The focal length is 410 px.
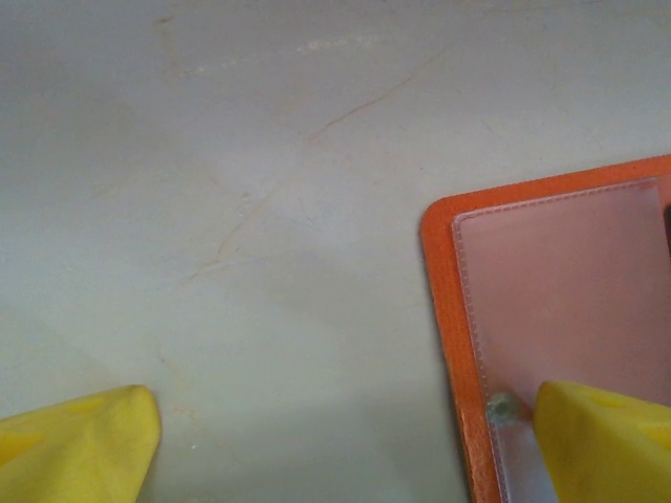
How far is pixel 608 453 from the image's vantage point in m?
0.069

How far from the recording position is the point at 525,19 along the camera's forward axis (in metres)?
0.101

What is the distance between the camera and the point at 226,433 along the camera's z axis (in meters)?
0.094

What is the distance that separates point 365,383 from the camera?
9.7 centimetres

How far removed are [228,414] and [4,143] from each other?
8.0 centimetres

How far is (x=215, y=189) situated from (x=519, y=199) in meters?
0.072

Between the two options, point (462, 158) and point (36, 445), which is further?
point (462, 158)

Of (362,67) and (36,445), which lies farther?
(362,67)

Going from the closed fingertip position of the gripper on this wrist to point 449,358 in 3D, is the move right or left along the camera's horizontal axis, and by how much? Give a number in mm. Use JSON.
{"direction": "right", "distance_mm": 25}

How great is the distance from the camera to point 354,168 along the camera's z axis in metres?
0.097

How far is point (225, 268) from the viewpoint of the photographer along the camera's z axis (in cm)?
9.5

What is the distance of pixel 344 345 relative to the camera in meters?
0.096

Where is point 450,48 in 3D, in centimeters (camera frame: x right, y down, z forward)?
(2.8, -4.9, 10.0)

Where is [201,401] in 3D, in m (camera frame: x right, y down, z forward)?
(-0.031, 0.035, 0.094)

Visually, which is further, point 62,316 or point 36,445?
point 62,316

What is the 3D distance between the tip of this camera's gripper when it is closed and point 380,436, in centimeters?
1.3

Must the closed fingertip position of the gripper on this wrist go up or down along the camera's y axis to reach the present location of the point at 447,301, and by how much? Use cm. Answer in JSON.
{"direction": "up", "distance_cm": 2.3}

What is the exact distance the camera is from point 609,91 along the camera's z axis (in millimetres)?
102

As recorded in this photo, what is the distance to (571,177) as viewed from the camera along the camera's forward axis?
100mm

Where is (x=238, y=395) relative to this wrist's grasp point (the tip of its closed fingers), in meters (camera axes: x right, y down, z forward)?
(-0.024, -0.002, 0.001)

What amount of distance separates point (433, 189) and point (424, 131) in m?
0.014

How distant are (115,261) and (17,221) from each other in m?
0.024

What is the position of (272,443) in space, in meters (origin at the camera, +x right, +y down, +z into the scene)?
(-0.015, 0.045, 0.095)

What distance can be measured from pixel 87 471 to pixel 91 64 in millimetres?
85

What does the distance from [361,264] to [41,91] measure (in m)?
0.083
